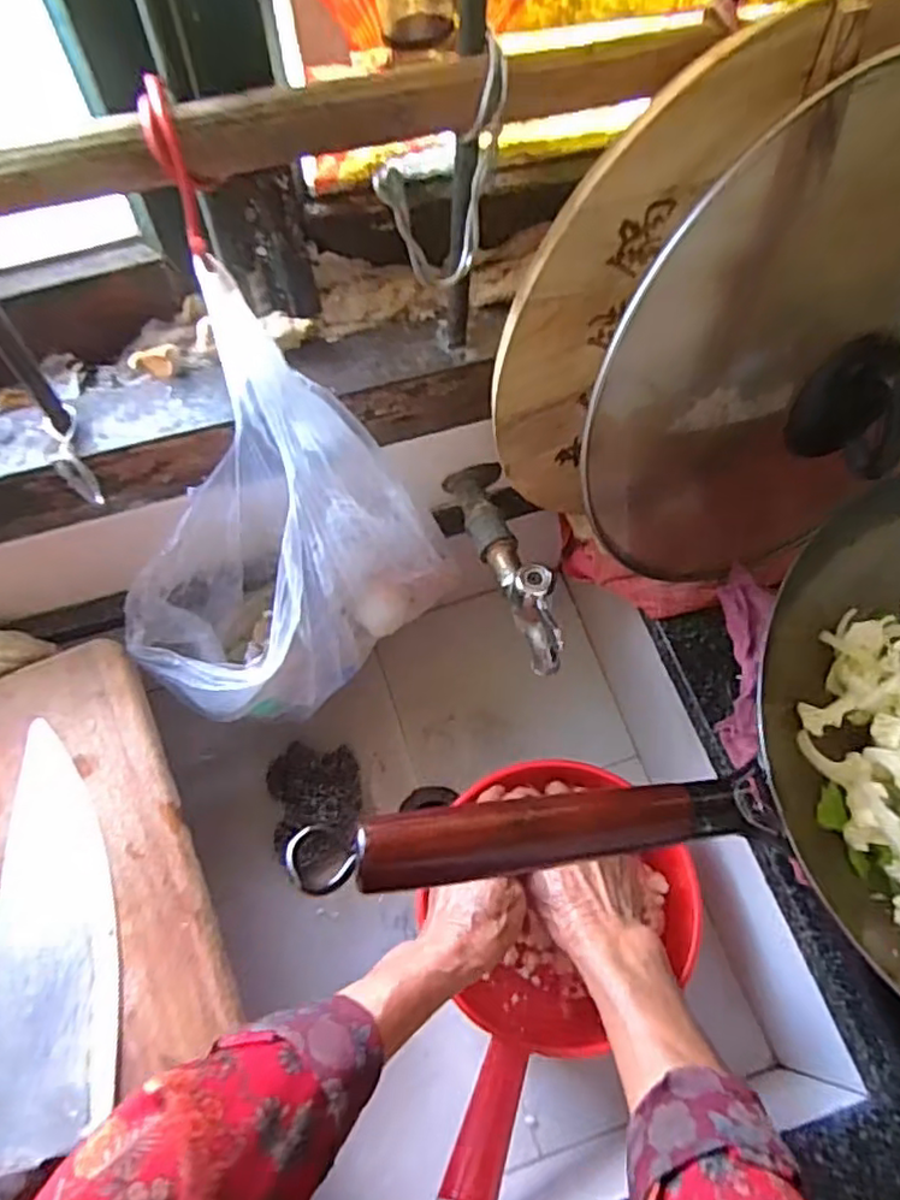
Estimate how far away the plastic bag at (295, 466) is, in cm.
46.1
